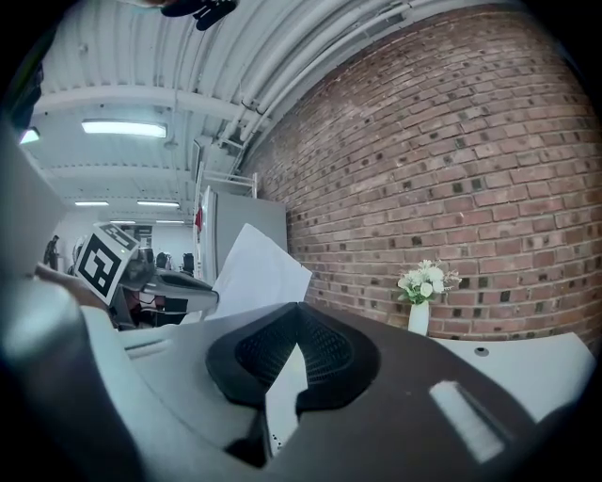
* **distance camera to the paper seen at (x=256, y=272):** 0.232 meters
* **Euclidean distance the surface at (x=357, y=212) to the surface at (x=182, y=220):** 5.276 meters
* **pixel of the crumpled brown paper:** Not in this picture
